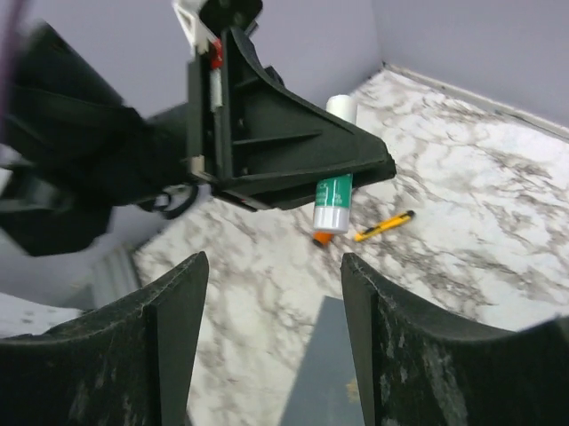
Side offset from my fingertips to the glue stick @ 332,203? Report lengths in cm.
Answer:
About 3.0 centimetres right, I think.
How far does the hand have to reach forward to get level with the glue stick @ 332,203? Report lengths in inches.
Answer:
That'd be 1.6 inches.
